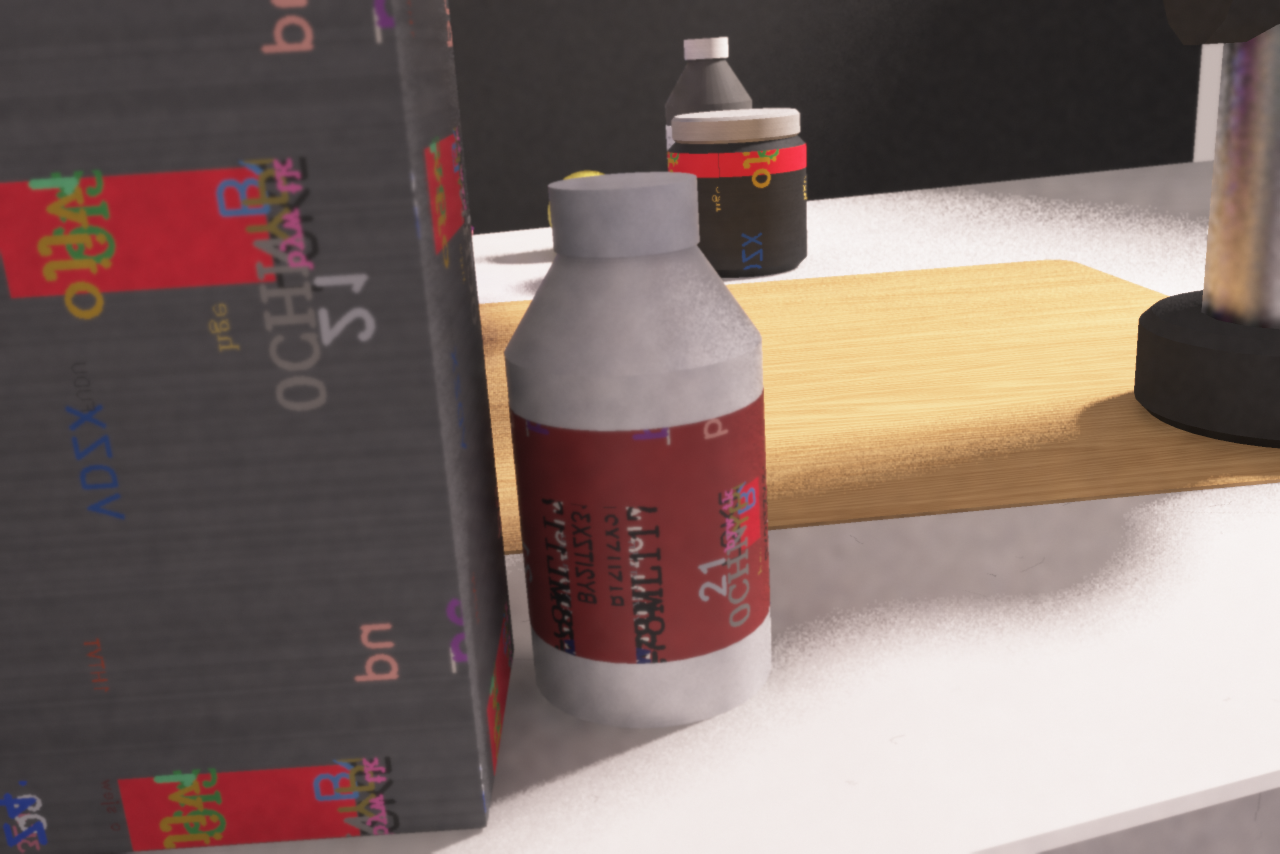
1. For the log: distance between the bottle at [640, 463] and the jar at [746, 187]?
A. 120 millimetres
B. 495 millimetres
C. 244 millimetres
B.
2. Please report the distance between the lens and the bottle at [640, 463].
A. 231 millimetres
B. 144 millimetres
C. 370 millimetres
A.
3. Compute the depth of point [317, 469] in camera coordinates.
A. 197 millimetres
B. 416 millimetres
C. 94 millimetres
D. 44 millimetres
A.
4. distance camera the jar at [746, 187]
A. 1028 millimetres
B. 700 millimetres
B.
